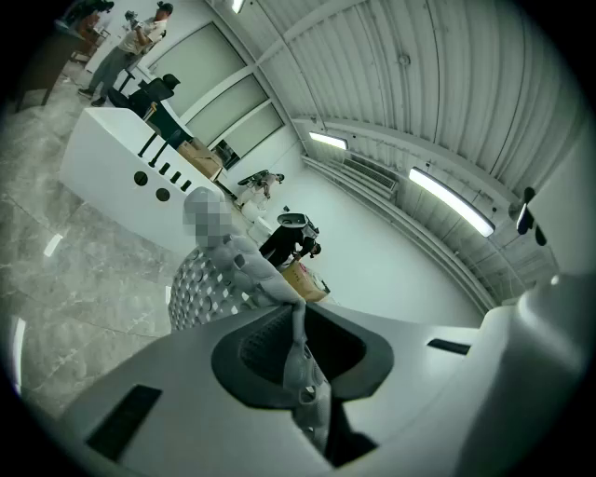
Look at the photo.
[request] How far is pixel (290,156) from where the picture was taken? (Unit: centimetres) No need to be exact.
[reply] approximately 400 cm
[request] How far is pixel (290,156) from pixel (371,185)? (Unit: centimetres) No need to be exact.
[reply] approximately 272 cm
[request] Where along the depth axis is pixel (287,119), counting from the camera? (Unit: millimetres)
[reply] approximately 3252 mm
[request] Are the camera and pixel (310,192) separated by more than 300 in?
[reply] no
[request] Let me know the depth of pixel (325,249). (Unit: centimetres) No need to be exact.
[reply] approximately 296 cm
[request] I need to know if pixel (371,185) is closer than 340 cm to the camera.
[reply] yes
